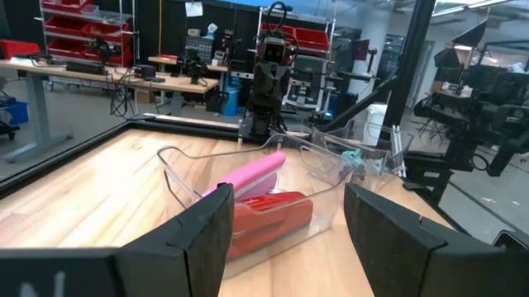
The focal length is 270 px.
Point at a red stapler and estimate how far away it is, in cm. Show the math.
Position in the image: (263, 223)
Edge pixels: (256, 197), (273, 239)
Size in pixels = √((273 - 256)² + (239 - 197)²) = 45 px
Real size ≈ 6.0 cm
Distance = focal length × real size / size in pixels = 270 × 6.0 / 45 = 36.0 cm
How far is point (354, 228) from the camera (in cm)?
9.6
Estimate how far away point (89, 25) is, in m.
3.904
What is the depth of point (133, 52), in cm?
434.9
